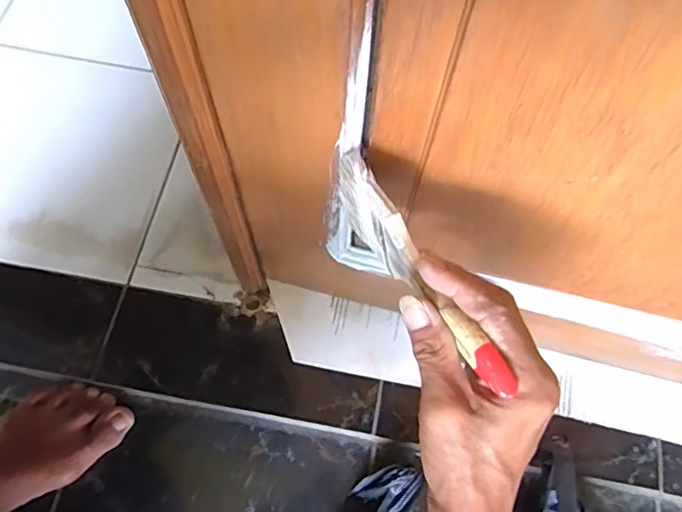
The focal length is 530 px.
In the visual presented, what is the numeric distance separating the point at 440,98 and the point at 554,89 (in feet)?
0.192

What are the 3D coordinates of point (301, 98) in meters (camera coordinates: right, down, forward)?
(-0.022, -0.090, 0.303)

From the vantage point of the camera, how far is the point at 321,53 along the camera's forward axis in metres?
0.269

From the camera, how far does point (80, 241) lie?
0.627 m

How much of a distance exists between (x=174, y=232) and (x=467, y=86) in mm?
450

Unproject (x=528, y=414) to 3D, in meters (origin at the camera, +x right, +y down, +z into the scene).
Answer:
(0.092, 0.078, 0.260)

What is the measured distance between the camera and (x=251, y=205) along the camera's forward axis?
0.457 m

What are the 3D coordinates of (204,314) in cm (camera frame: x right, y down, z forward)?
(-15.2, 6.4, 59.7)

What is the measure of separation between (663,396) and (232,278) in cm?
49.9

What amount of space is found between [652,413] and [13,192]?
30.60 inches

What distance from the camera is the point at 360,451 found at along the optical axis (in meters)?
0.554

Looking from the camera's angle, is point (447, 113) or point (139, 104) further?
point (139, 104)

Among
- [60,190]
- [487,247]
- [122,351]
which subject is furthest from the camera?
[60,190]

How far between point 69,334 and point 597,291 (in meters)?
0.532

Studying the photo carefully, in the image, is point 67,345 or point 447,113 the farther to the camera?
point 67,345

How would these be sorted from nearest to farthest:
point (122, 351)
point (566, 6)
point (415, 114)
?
1. point (566, 6)
2. point (415, 114)
3. point (122, 351)

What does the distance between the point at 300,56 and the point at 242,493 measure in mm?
440

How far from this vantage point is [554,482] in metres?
0.491

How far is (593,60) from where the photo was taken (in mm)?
237

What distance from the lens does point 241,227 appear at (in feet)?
1.556

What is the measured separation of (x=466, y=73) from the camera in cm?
26.3

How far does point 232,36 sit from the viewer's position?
276 millimetres

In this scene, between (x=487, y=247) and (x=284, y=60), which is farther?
(x=487, y=247)
